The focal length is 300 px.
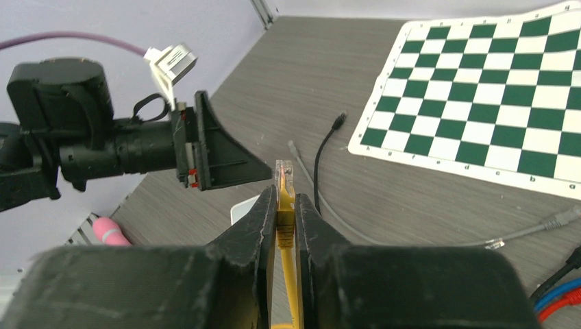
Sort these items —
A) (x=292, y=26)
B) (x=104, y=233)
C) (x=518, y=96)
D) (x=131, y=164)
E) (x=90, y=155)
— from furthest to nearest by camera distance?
(x=292, y=26)
(x=104, y=233)
(x=518, y=96)
(x=131, y=164)
(x=90, y=155)

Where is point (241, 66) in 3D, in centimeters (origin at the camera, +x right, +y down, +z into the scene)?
(-13.6, -26.7, 79.4)

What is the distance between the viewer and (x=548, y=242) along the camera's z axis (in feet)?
1.10

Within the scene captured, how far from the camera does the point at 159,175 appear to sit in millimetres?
690

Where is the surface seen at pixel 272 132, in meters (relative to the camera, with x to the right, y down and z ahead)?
(-0.041, -0.068, 0.612)

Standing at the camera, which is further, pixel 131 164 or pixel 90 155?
pixel 131 164

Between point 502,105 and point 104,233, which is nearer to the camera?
point 502,105

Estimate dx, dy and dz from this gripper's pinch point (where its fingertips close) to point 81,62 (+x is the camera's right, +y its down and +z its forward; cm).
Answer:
(-18.7, -11.0, 11.5)

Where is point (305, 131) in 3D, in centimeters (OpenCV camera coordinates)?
(2.5, -6.7, 57.7)

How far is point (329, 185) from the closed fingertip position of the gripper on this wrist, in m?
0.35

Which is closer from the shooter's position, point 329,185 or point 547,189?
point 547,189

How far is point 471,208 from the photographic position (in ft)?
1.27

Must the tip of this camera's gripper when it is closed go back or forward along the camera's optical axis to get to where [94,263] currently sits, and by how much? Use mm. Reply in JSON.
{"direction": "back", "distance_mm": 116}

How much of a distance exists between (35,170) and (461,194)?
1.583 feet

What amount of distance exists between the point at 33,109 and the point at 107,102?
0.180 feet

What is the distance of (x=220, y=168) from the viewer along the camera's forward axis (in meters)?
0.32

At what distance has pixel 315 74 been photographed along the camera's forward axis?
65.2 cm

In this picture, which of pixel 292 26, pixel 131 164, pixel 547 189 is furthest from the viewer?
pixel 292 26

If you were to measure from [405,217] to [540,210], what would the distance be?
15.4 centimetres

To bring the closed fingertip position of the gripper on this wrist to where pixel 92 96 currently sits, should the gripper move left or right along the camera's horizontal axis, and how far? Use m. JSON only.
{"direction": "left", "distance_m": 0.173}

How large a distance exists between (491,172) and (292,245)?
378 mm

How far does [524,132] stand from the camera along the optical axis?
1.336ft

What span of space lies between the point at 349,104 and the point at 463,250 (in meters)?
0.56

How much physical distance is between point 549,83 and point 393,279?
0.55m

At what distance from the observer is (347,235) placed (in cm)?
43.6

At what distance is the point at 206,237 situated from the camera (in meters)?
0.54

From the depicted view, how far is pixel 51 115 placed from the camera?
0.26 metres
